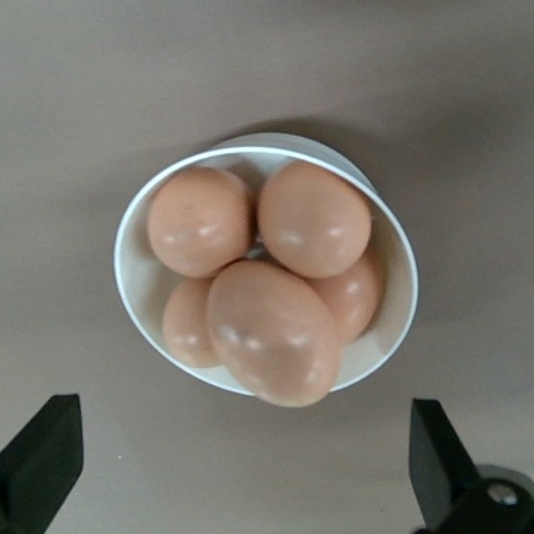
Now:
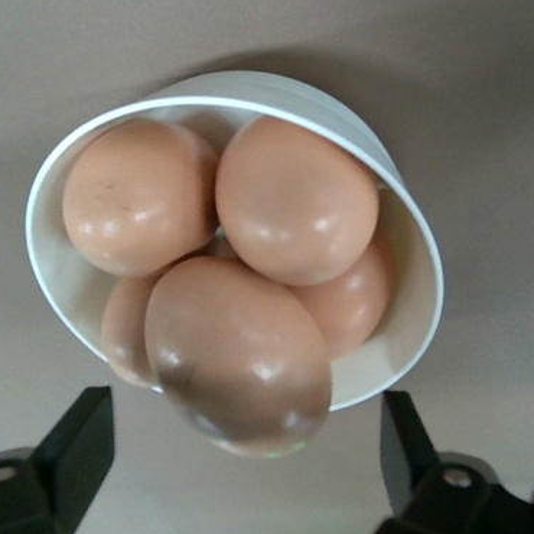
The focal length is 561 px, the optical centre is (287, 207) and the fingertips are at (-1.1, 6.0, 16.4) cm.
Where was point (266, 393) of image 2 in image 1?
[294, 354]
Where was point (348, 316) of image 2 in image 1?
[350, 307]
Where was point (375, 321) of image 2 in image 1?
[369, 317]
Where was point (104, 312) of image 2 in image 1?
[165, 311]
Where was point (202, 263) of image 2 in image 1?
[247, 264]
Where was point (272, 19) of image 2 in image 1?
[290, 96]
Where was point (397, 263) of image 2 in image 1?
[384, 273]
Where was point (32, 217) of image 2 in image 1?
[122, 234]
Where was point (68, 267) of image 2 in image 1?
[141, 277]
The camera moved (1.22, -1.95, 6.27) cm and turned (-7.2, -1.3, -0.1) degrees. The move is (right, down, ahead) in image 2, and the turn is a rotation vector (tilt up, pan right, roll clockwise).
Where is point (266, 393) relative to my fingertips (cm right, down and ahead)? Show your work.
Same point in image 1: (294, 354)
Lens distortion: small
With the camera's turn undone = (294, 354) rotated by (7.2, 1.3, 0.1) degrees = (306, 281)
Shift in y = 281 − 393 = -112 px
Pixels from centre = 281 − 207 = 74 px
Depth = (focal length × move down − pixels from centre × move ahead) ÷ shift = (561 × (-1.95) − 74 × 6.27) ÷ (-112) = (-1093.95 − 463.98) ÷ (-112) = -1557.93 ÷ (-112) = 13.9 cm
Right of the camera = (x − centre x) × depth ÷ focal length = (266 − 287) × 13.9 ÷ 561 = -0.5 cm
Down from the camera = (y − centre y) × depth ÷ focal length = (393 − 207) × 13.9 ÷ 561 = 4.6 cm
From the fingertips = (right, down, depth) − fingertips = (-0.5, 4.6, 13.9) − (-1.1, 6.0, 16.4) = (0.6, -1.4, -2.5) cm
Between the fingers? maybe
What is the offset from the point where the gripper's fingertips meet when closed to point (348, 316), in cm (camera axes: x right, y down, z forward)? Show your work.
Same point in image 1: (350, 307)
Lens distortion: small
With the camera's turn undone = (350, 307) rotated by (7.2, 1.3, 0.1) degrees = (362, 236)
Shift in y = 236 − 316 = -80 px
Pixels from centre = 236 − 207 = 29 px
Depth = (focal length × move down − pixels from centre × move ahead) ÷ shift = (561 × (-1.95) − 29 × 6.27) ÷ (-80) = (-1093.95 − 181.83) ÷ (-80) = -1275.78 ÷ (-80) = 15.9 cm
Right of the camera = (x − centre x) × depth ÷ focal length = (348 − 287) × 15.9 ÷ 561 = 1.7 cm
Down from the camera = (y − centre y) × depth ÷ focal length = (316 − 207) × 15.9 ÷ 561 = 3.1 cm
From the fingertips = (right, down, depth) − fingertips = (1.7, 3.1, 15.9) − (-1.1, 6.0, 16.4) = (2.8, -2.9, -0.5) cm
Between the fingers? no
